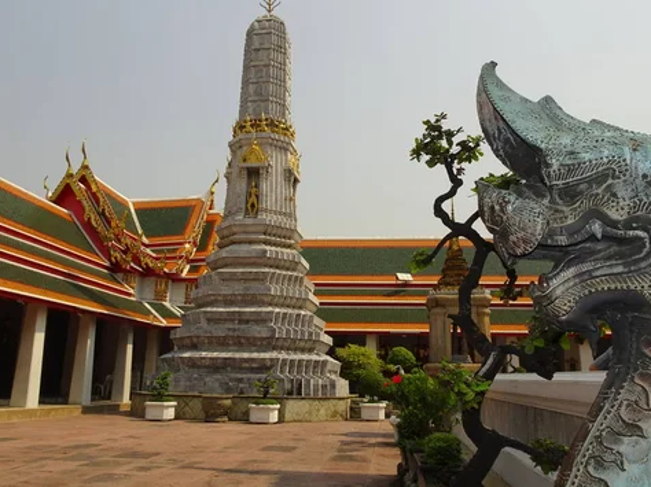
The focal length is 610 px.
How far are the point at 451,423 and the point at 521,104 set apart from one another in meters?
5.01

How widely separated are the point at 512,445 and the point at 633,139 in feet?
7.01

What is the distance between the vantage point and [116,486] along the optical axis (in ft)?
21.2

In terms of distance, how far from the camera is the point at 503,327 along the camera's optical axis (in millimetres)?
27110

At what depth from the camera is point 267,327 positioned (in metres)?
18.3

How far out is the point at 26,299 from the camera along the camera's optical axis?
16.6m

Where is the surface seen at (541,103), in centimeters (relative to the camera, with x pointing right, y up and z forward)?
(87, 56, 247)

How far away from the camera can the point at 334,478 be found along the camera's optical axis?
7362 mm

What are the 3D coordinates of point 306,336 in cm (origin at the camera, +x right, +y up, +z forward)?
(-58, -291, 1923)

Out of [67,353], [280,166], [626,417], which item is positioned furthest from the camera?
[67,353]

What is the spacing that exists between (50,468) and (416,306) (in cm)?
2357

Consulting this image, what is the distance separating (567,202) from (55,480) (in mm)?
6608

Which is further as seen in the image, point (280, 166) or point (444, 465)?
point (280, 166)

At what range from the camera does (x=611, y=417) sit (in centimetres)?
198

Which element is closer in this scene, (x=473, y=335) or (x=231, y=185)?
(x=473, y=335)

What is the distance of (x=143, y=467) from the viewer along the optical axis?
313 inches

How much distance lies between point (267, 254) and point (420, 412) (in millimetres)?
13974

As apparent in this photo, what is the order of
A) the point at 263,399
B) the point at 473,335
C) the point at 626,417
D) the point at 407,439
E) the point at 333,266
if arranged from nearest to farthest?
the point at 626,417 < the point at 473,335 < the point at 407,439 < the point at 263,399 < the point at 333,266

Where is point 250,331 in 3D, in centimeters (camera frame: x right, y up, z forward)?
(-223, -261, 1830)

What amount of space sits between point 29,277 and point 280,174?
8.47 metres

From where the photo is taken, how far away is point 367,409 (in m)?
18.1

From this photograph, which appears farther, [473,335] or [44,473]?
[44,473]

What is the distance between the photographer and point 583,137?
2.15 m
